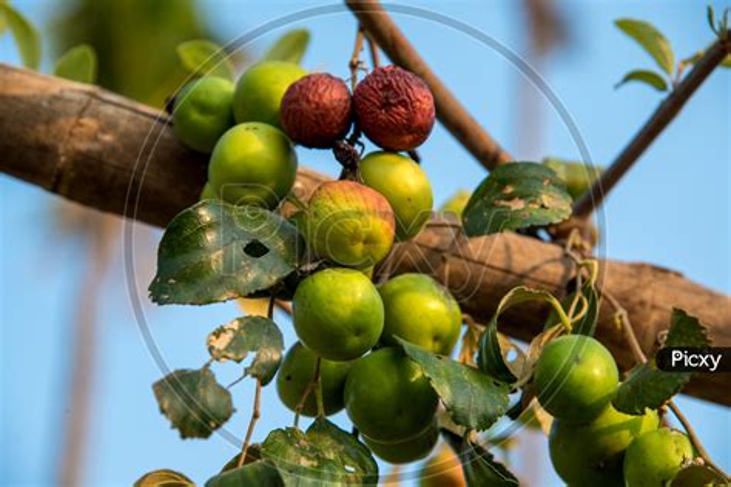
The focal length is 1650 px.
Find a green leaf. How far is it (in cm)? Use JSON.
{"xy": [224, 253], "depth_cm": 41.5}
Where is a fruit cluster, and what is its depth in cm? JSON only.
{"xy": [340, 235], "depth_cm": 41.4}
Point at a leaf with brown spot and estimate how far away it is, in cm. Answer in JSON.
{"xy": [517, 199], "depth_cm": 47.8}
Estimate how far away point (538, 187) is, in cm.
47.7
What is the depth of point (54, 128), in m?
0.536
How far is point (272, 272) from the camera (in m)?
0.411
